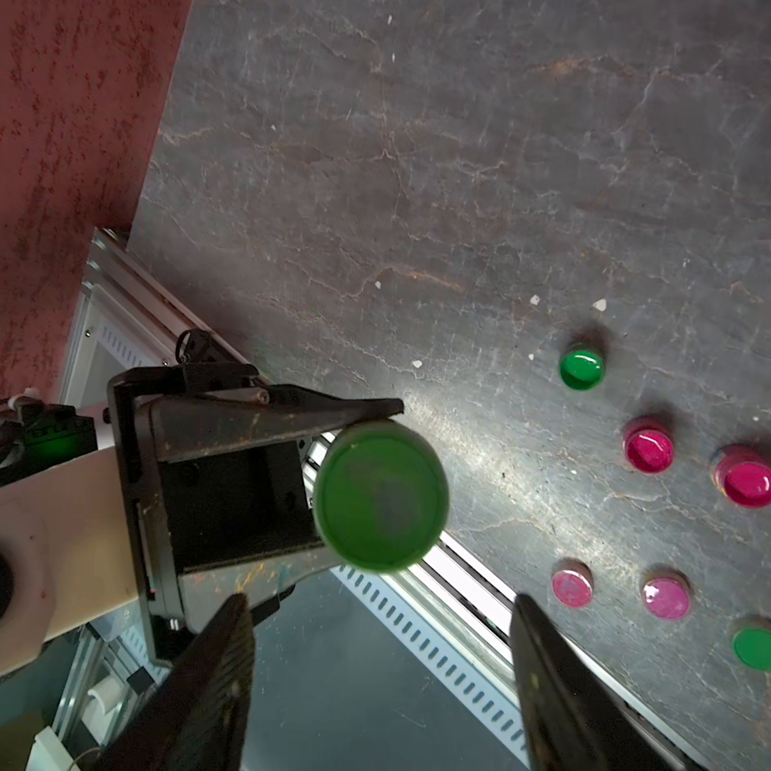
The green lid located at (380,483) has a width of 32 millimetres.
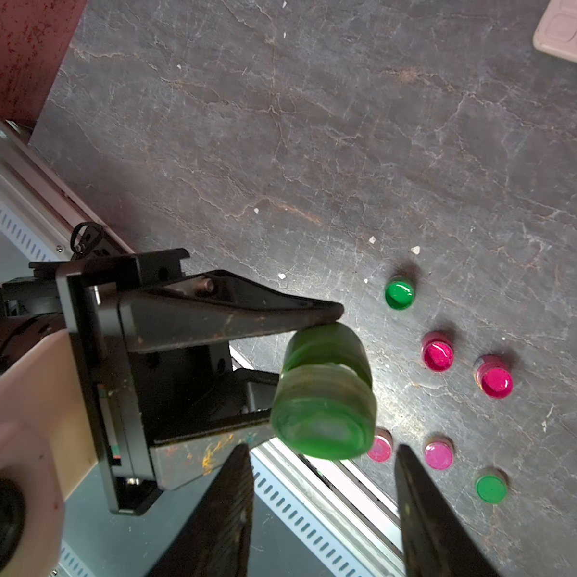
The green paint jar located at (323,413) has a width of 30 millimetres.
